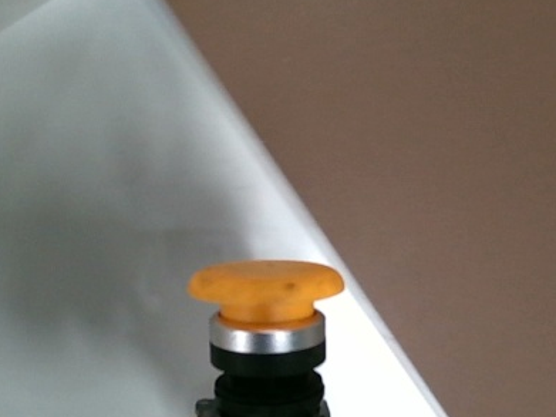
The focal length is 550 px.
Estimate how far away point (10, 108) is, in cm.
19.7
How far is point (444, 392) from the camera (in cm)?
44.0
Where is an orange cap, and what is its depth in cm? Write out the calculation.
Location: (255, 293)
Endpoints: (189, 293), (339, 293)
Size in the image = 339 − 189 = 150 px
Real size ≈ 3.7 cm
Depth = focal length × real size ÷ size in the image = 550 × 3.7 ÷ 150 = 13.6 cm
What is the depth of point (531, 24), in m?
0.429
